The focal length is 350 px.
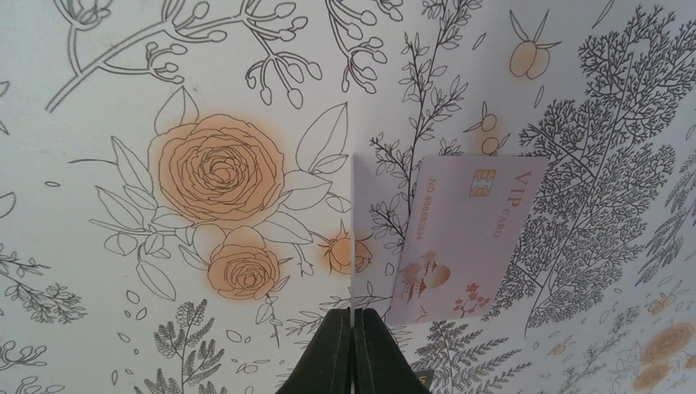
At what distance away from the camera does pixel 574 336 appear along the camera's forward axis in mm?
207

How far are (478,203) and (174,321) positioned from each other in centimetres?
12.8

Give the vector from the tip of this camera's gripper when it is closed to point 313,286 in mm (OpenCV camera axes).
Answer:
(-16, 1, 47)

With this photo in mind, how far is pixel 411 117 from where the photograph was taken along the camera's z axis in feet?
0.380

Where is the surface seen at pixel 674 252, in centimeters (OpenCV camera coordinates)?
(17.4, 2.8, 18.7)

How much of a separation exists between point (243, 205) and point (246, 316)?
0.052 m

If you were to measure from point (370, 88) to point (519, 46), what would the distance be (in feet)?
0.164

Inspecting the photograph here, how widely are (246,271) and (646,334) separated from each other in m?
0.256

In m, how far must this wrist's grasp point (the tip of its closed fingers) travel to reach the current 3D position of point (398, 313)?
0.072

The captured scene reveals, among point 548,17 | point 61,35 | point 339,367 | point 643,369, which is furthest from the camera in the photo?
point 643,369

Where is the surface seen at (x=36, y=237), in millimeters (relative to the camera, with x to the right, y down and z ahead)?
(-97, 12, 108)

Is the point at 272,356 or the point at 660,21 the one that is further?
the point at 272,356

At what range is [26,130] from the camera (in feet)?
0.307

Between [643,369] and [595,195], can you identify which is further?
[643,369]

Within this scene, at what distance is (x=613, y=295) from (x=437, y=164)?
0.492 feet

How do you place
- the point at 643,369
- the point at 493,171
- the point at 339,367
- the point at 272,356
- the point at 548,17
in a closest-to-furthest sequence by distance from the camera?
the point at 339,367, the point at 548,17, the point at 493,171, the point at 272,356, the point at 643,369

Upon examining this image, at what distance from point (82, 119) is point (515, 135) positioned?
0.451ft

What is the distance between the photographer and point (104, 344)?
0.440ft

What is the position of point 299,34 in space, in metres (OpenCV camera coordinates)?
(-0.014, -0.046, 0.097)

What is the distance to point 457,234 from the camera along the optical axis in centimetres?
14.6

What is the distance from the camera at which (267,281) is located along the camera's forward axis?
136 mm

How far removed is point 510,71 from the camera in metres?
0.116

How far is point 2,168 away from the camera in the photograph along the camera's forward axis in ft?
0.318

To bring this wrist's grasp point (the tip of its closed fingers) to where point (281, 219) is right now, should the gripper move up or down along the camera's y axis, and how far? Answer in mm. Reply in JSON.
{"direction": "up", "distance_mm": 27}

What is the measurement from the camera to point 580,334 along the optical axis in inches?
8.17

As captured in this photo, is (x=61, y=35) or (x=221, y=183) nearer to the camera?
(x=61, y=35)

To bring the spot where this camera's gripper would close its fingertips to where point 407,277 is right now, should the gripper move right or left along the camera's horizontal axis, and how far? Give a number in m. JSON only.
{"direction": "right", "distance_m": 0.023}
